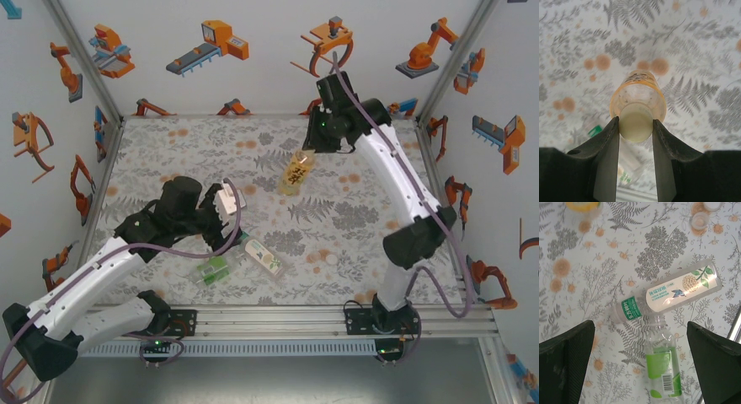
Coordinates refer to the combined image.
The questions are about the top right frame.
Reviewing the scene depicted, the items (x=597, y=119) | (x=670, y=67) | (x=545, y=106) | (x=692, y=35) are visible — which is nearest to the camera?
(x=692, y=35)

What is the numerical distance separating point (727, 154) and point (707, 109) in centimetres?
37.4

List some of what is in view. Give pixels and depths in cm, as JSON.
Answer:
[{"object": "amber-yellow bottle", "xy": [638, 95], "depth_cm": 16.7}]

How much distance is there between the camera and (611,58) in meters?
0.414

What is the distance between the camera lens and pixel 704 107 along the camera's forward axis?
38.2 centimetres

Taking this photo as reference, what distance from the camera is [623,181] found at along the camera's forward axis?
423mm

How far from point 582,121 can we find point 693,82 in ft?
1.084

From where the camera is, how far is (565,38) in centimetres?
43.5

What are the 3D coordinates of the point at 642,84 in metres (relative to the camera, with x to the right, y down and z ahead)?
(0.003, -0.017, 0.167)

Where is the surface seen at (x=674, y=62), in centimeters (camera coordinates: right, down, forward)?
(7.9, -8.7, 37.5)

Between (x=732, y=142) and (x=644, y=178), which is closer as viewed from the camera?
(x=732, y=142)

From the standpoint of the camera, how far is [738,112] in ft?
1.196

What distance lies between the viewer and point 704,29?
341 mm

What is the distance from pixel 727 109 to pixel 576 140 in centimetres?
43.5

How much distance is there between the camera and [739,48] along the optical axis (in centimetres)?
33.3

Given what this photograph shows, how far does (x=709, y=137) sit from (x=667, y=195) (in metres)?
0.355

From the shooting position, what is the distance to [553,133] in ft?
1.763

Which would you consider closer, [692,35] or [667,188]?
[667,188]
